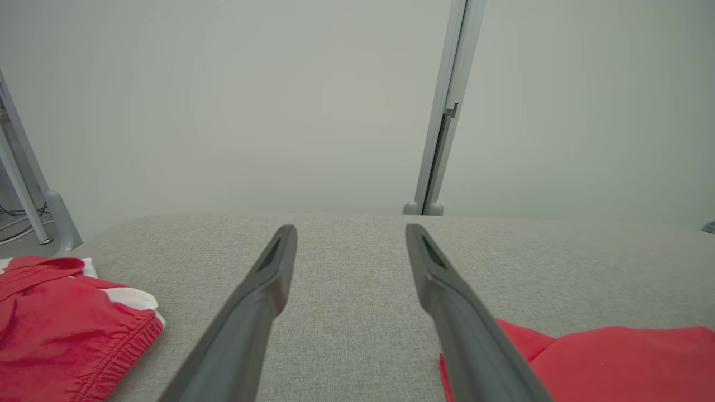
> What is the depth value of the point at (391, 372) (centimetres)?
19.6
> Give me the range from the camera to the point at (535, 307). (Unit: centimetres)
25.7
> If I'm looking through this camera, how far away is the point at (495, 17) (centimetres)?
56.8
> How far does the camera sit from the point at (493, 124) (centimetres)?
67.9
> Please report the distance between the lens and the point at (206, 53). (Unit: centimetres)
56.5
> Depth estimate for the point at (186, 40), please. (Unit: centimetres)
55.0
